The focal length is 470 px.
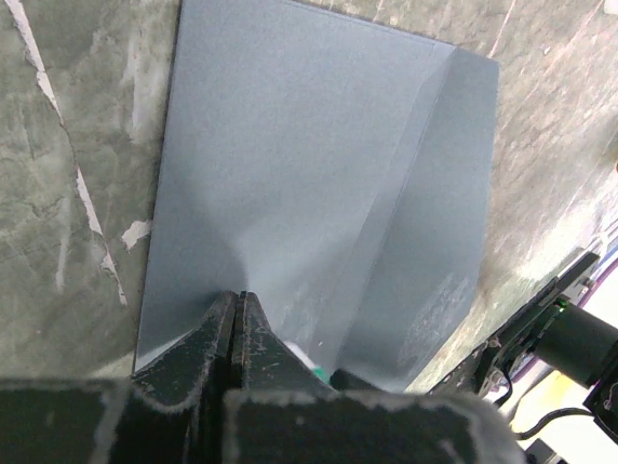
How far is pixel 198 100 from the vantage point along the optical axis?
108 mm

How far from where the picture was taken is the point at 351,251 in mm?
189

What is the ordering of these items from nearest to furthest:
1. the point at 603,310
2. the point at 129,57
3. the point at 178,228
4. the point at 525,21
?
the point at 129,57
the point at 178,228
the point at 525,21
the point at 603,310

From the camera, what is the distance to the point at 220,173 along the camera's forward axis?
0.123 meters

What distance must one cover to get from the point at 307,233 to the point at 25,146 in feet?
0.315

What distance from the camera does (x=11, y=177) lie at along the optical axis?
0.087m

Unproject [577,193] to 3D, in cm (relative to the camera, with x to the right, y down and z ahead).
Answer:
(20.3, -2.9, 37.8)

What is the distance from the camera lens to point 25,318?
0.103 m

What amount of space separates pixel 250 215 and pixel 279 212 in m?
0.012

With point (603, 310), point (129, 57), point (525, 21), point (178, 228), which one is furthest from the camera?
point (603, 310)

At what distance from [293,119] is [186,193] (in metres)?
0.037

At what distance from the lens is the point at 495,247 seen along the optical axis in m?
0.308

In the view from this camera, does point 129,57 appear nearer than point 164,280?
Yes

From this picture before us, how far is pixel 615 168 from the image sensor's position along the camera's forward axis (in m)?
0.420

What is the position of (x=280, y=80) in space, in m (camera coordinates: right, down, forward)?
(-0.008, -0.039, 0.123)

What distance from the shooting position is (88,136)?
0.309ft

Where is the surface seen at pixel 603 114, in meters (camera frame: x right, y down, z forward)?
(0.190, -0.076, 0.325)

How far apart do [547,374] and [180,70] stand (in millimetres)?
783

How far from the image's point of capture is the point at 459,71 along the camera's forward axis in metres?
0.179

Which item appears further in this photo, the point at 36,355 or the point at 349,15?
the point at 349,15

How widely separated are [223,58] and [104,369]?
9.1 centimetres

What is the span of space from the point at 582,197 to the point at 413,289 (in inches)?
9.78

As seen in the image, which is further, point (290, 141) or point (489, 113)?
point (489, 113)
